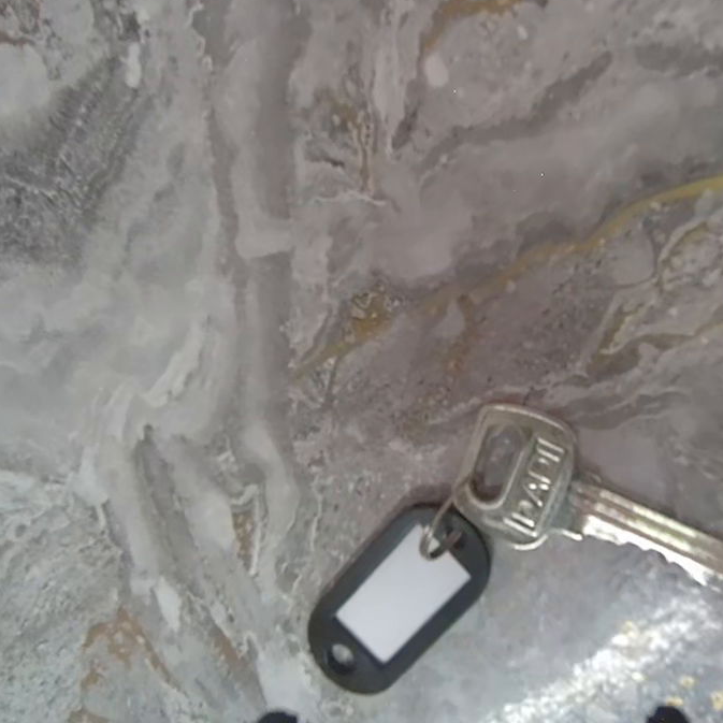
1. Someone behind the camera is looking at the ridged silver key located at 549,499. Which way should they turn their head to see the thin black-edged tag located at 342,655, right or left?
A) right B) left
B)
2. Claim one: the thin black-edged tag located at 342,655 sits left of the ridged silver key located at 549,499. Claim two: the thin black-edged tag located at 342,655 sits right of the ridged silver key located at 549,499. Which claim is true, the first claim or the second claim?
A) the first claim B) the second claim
A)
